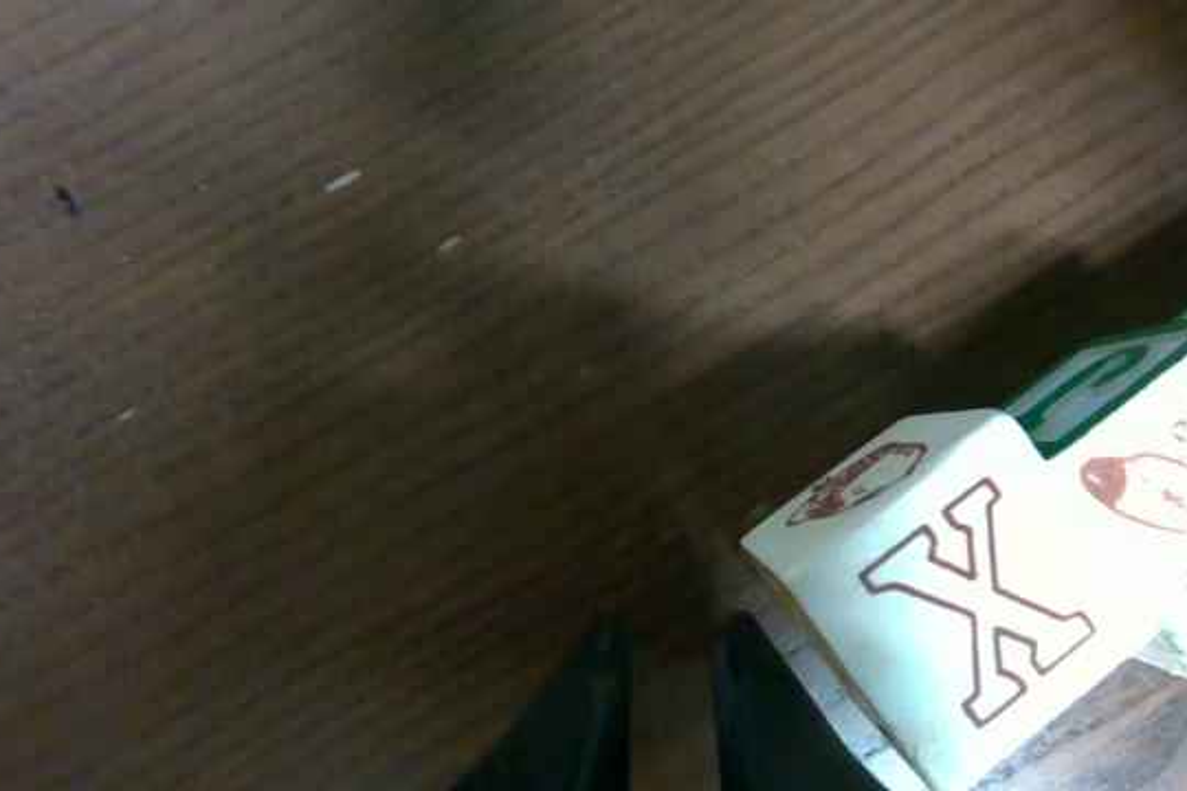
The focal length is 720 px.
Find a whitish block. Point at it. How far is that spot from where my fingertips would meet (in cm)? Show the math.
Where the fingertips would meet: pixel (666, 650), depth ~ 9.5 cm
Whitish block: pixel (948, 578), depth ~ 7.2 cm
Ahead = object depth - fingertip depth = 7.2 - 9.5 = -2.3 cm
Right of the fingertips ~ 2.9 cm
Down from the fingertips ~ -1.5 cm
Distance = sqrt(ahead**2 + right**2 + down**2) = sqrt((-2.3)**2 + 2.9**2 + (-1.5)**2) = 4.0 cm
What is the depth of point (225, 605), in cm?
9.7
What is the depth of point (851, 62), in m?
0.109
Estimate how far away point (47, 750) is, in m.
0.095
